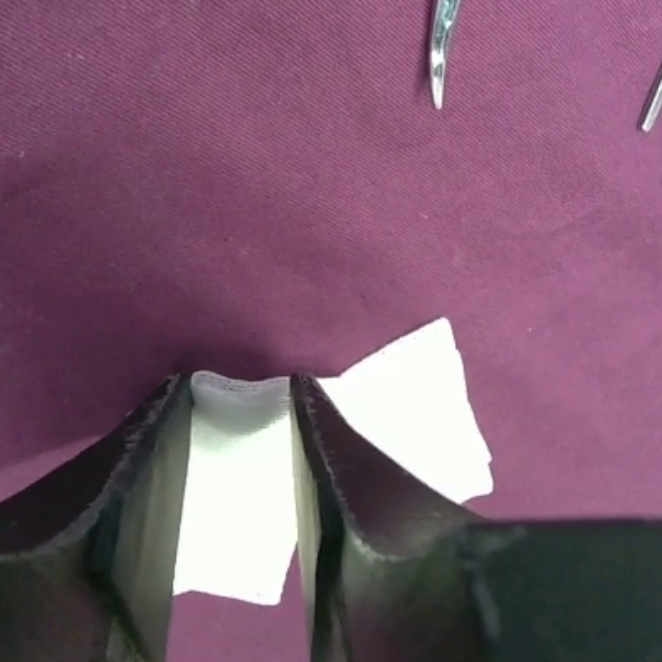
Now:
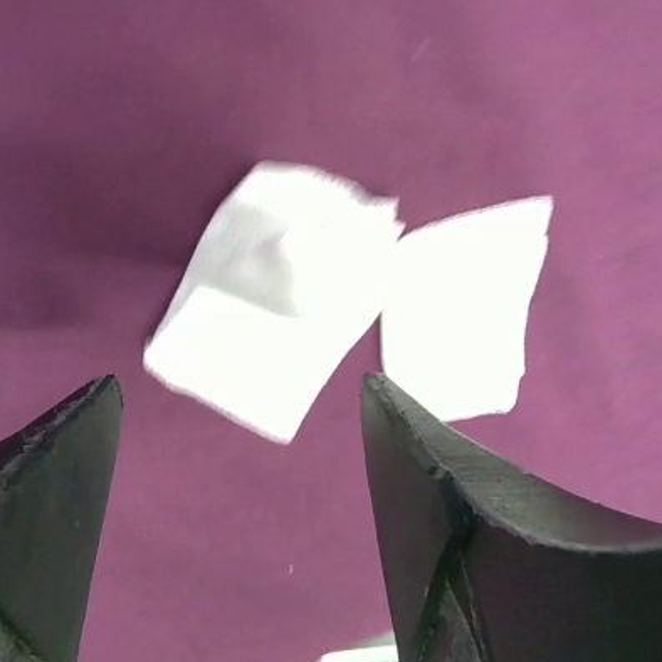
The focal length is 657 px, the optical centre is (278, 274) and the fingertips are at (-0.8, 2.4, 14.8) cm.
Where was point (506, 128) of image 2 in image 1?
[369, 280]
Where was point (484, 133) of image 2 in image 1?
[349, 291]
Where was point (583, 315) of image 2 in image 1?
[534, 383]
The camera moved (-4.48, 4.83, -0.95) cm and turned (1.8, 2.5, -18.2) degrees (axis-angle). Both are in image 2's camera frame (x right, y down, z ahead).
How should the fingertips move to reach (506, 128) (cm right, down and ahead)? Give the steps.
Same point in image 1: (369, 280)
Lens distortion: small
Corrected for the turn = (369, 280) rotated by (-1.8, -2.5, 18.2) degrees = (331, 324)
Parallax in y = 324 - 128 = 196 px
Pixels from centre = 324 - 274 = 50 px
Depth = (focal length * move down - pixels from centre * move ahead) / parallax = (657 * 4.83 - 50 * (-0.95)) / 196 = (3173.31 - (-47.5)) / 196 = 3220.81 / 196 = 16.4 cm
Right of the camera = (x - centre x) * depth / focal length = (506 - 278) * 16.4 / 657 = 5.7 cm
Down from the camera = (y - centre y) * depth / focal length = (128 - 274) * 16.4 / 657 = -3.6 cm
From the fingertips = (right, down, depth) - fingertips = (5.7, -3.6, 16.4) - (-0.8, 2.4, 14.8) = (6.5, -6.0, 1.6) cm
Is that point where the fingertips would close? no
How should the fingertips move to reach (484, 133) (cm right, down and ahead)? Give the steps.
Same point in image 1: (349, 291)
Lens distortion: small
Corrected for the turn = (349, 291) rotated by (-1.8, -2.5, 18.2) degrees = (309, 328)
Parallax in y = 328 - 133 = 195 px
Pixels from centre = 328 - 274 = 54 px
Depth = (focal length * move down - pixels from centre * move ahead) / parallax = (657 * 4.83 - 54 * (-0.95)) / 195 = (3173.31 - (-51.3)) / 195 = 3224.61 / 195 = 16.5 cm
Right of the camera = (x - centre x) * depth / focal length = (484 - 278) * 16.5 / 657 = 5.2 cm
Down from the camera = (y - centre y) * depth / focal length = (133 - 274) * 16.5 / 657 = -3.5 cm
From the fingertips = (right, down, depth) - fingertips = (5.2, -3.5, 16.5) - (-0.8, 2.4, 14.8) = (6.0, -5.9, 1.7) cm
Is that point where the fingertips would close? no
